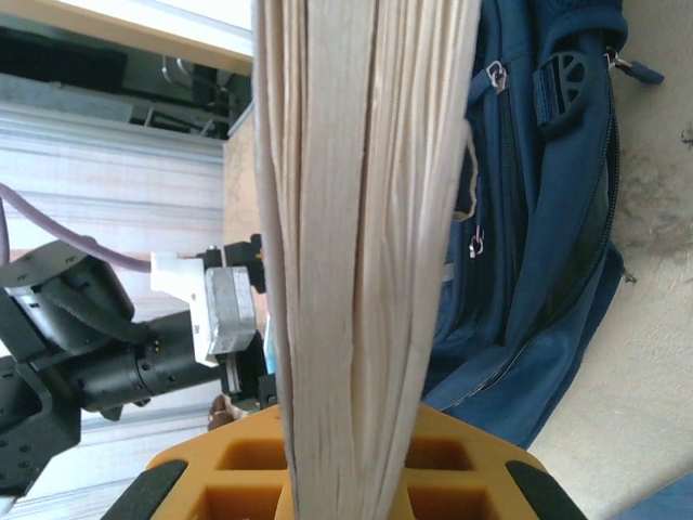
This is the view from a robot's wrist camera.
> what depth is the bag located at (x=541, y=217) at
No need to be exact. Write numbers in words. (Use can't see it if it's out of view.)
Eight inches.
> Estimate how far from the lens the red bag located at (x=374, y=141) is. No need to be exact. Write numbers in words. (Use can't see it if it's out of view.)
can't see it
